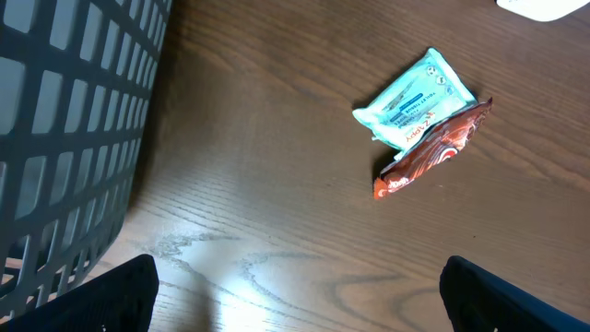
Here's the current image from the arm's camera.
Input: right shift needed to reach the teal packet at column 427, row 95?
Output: Yes.
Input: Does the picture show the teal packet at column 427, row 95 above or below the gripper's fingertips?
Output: Above.
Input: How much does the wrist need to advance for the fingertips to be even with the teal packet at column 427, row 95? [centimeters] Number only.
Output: 26.9
